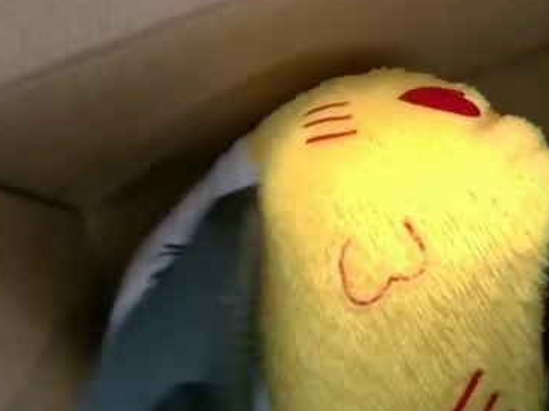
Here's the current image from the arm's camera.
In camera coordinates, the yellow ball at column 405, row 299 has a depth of 0.071 m.
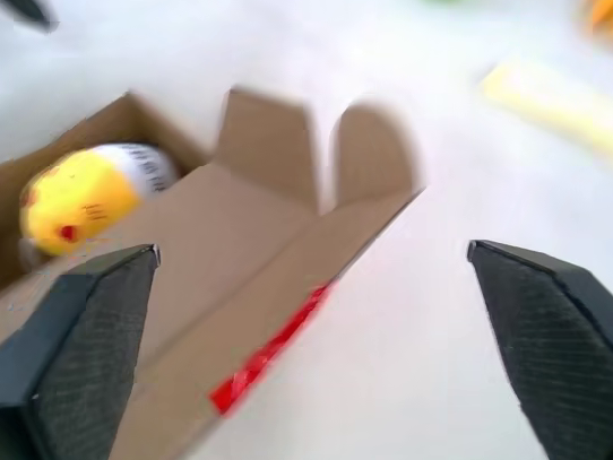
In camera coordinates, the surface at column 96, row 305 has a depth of 0.070 m.
